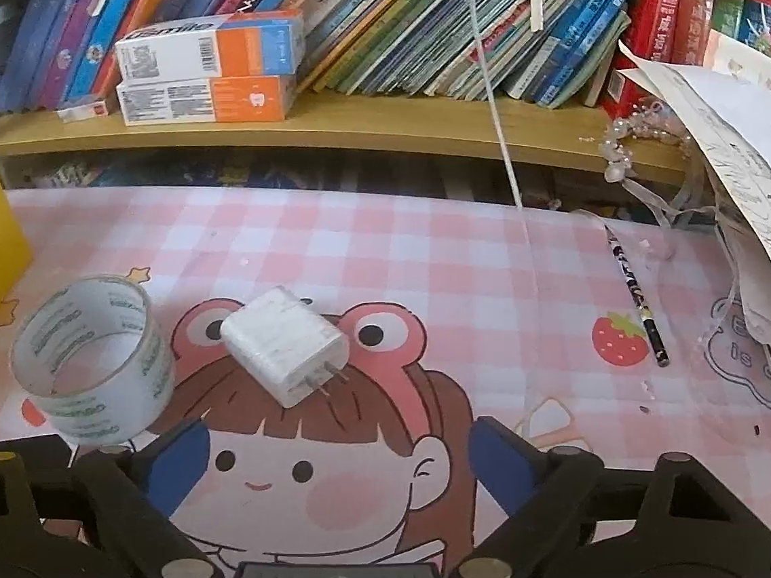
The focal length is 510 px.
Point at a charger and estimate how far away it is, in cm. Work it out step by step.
Location: (285, 346)
Edge pixels: (246, 304), (325, 383)
Size in the image = √((325 − 246)² + (383 − 304)²) = 112 px
Physical size ≈ 5.6 cm
Distance from the camera = focal length × physical size / size in the image = 510 × 5.6 / 112 = 25.5 cm
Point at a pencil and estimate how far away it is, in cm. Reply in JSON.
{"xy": [634, 287], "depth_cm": 28.2}
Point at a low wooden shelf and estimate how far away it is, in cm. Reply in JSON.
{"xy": [326, 134], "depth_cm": 36.3}
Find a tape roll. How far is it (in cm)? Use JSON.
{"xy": [95, 358], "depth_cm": 27.0}
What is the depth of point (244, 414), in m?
0.242
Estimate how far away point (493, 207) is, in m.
0.350
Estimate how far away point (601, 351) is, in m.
0.256
